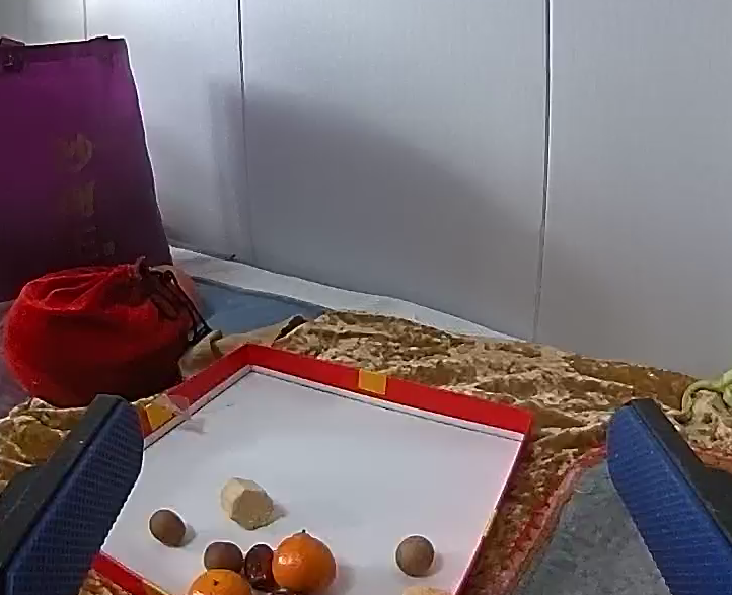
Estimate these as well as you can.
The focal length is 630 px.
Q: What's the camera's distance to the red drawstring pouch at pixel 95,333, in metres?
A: I'd say 0.478 metres.
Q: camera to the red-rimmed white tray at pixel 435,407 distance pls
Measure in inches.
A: Estimated at 19.4 inches.
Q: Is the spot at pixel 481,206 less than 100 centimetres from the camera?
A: yes
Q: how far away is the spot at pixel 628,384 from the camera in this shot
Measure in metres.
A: The depth is 0.524 metres.
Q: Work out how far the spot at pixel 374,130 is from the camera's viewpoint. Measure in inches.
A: Estimated at 25.2 inches.
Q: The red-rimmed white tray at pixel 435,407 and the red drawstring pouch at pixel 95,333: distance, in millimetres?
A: 281 millimetres
